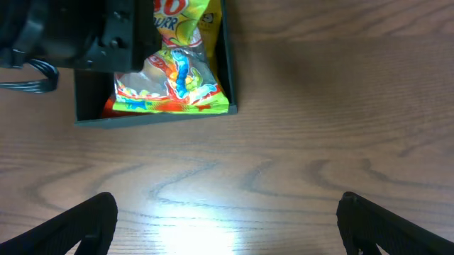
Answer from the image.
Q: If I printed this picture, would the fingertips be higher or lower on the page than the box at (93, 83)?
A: Lower.
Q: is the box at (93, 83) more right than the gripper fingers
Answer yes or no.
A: No.
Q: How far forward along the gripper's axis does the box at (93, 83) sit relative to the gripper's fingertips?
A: 24.1 cm.
